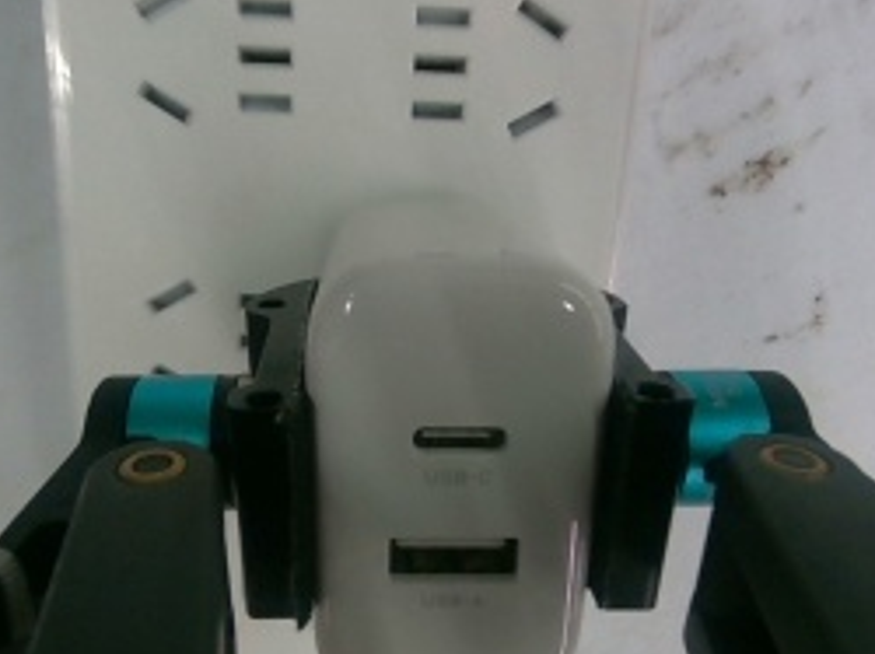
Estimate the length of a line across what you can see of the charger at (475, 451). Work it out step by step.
Actual size ≈ 3.1 cm
Opposite edges: (316, 451), (596, 451)
Apparent size = 596 − 316 = 280 px
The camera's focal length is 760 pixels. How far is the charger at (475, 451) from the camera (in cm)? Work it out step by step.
Distance = focal length × actual size ÷ apparent size = 760 × 3.1 ÷ 280 = 8.4 cm
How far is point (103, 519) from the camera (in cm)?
6.7
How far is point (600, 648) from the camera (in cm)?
17.6
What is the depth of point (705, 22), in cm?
13.7
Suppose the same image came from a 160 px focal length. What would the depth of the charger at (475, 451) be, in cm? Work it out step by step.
Distance = focal length × actual size ÷ apparent size = 160 × 3.1 ÷ 280 = 1.8 cm
